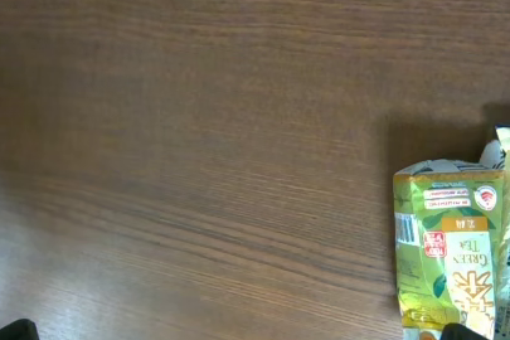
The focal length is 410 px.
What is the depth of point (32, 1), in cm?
36.4
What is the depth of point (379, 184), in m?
0.296
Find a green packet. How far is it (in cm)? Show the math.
Position in the image: (448, 195)
Edges: (397, 269), (494, 269)
Span in the image = 494 - 397 = 97 px
True span ≈ 5.8 cm
Depth = focal length · true span / span in the image = 410 · 5.8 / 97 = 24.5 cm
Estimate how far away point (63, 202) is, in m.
0.378
